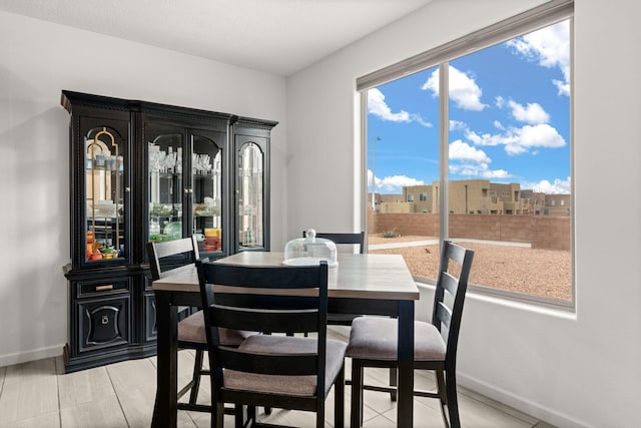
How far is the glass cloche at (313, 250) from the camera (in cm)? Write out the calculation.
Edges: (284, 248), (337, 248)
True span ≈ 29.6 cm
Apparent span = 337 − 284 = 53 px
Focal length ≈ 380 px
Distance = focal length × true span ÷ apparent span = 380 × 29.6 ÷ 53 = 212.2 cm
